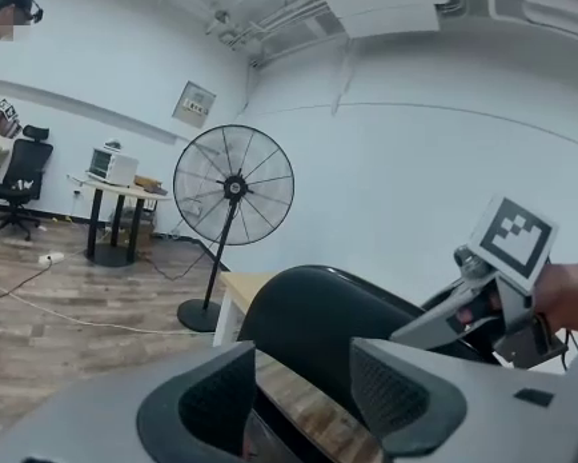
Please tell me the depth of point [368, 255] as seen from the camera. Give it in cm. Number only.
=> 137.5
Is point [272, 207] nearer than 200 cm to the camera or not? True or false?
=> True.
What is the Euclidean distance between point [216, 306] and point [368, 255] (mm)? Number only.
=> 1329
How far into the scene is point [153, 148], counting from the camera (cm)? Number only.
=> 243.5
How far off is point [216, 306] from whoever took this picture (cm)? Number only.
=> 163.9
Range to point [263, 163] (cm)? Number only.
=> 129.2
